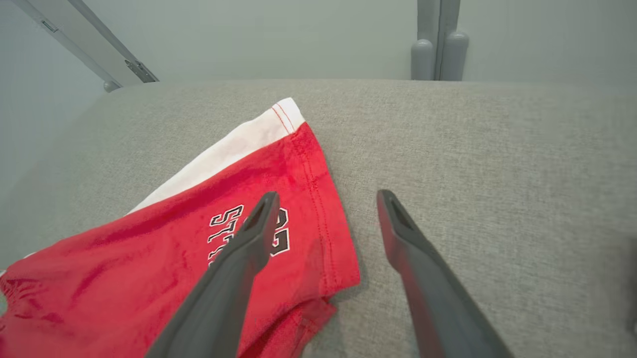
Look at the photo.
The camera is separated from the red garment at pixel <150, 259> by 174 mm.
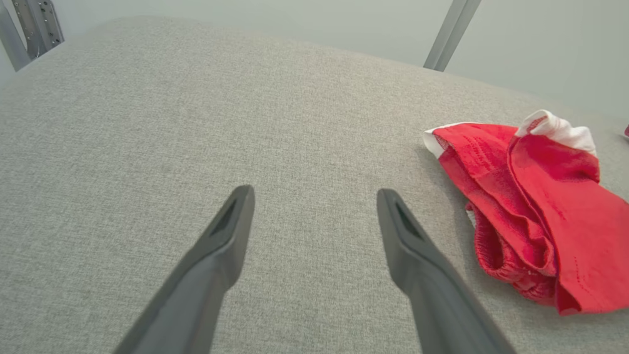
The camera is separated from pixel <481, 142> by 247 mm.
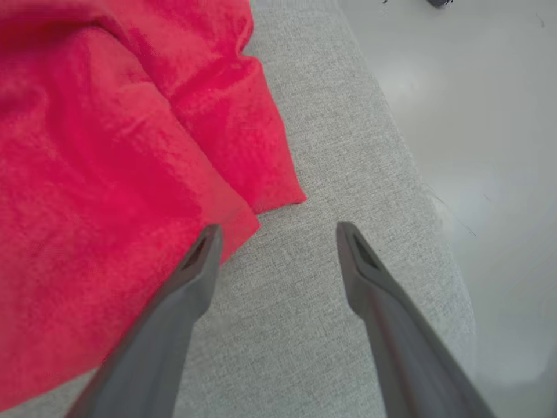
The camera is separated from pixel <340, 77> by 152 mm.
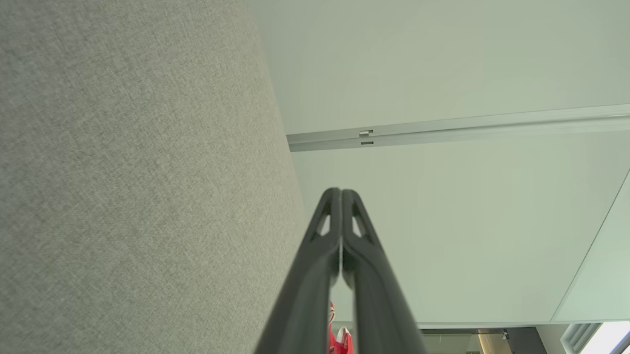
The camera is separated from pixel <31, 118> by 110 mm.
